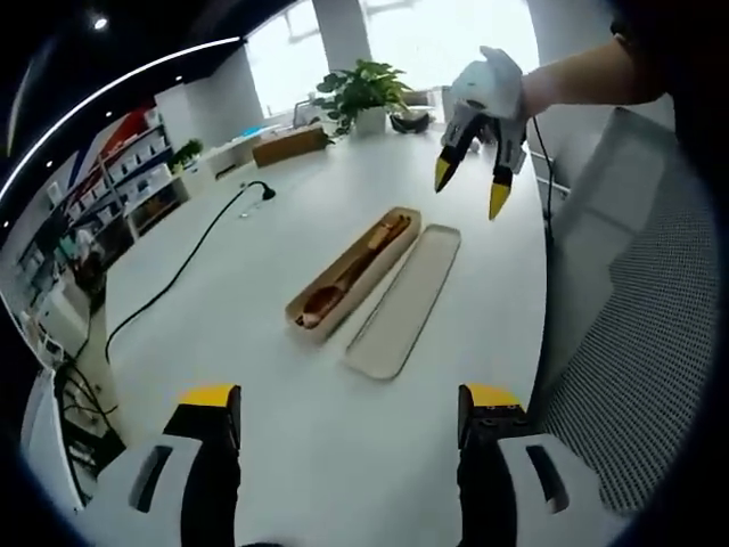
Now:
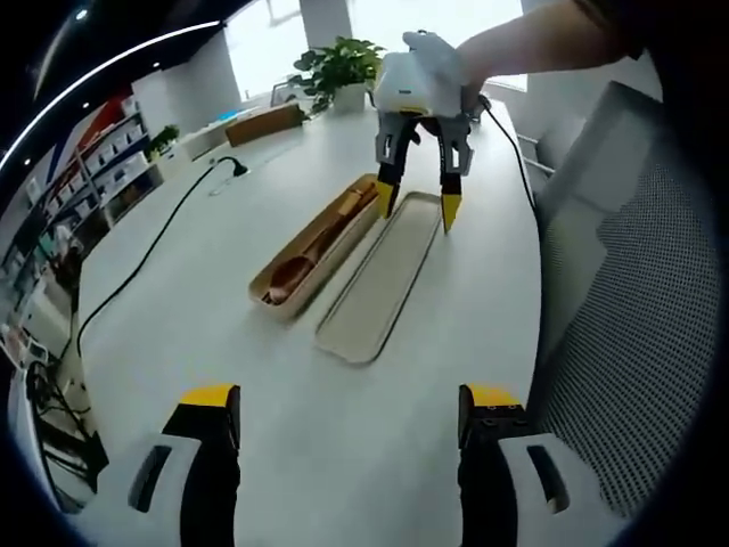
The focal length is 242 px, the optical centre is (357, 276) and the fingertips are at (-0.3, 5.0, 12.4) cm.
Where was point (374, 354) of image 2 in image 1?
[396, 371]
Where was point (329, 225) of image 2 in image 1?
[359, 256]
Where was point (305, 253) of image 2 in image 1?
[337, 283]
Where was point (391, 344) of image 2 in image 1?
[412, 361]
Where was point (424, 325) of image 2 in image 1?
[441, 345]
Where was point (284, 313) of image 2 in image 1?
[316, 336]
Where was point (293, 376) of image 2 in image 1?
[323, 391]
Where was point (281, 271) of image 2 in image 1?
[315, 298]
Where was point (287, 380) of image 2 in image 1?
[317, 394]
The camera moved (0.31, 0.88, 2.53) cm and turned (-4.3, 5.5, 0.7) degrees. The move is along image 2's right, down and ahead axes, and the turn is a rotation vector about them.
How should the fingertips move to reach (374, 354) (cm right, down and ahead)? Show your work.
Match in image 1: (396, 371)
Lens distortion: small
With the camera's turn undone = (396, 371) rotated by (4.3, -5.5, -0.7) degrees = (373, 349)
Disparity in y = 349 − 354 = -5 px, too small to triangulate
Estimated depth ≈ 17.6 cm
Right of the camera ≈ 1.3 cm
Down from the camera ≈ 5.9 cm
Offset = (right, down, depth) − fingertips = (1.3, 5.9, 17.6) − (-0.3, 5.0, 12.4) = (1.6, 0.9, 5.2) cm
Between the fingers? no
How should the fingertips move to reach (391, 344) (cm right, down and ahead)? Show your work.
Match in image 1: (412, 361)
Lens distortion: small
With the camera's turn undone = (412, 361) rotated by (4.3, -5.5, -0.7) degrees = (388, 339)
Disparity in y = 339 − 344 = -5 px, too small to triangulate
Estimated depth ≈ 18.1 cm
Right of the camera ≈ 2.6 cm
Down from the camera ≈ 5.3 cm
Offset = (right, down, depth) − fingertips = (2.6, 5.3, 18.1) − (-0.3, 5.0, 12.4) = (2.9, 0.3, 5.7) cm
Between the fingers? no
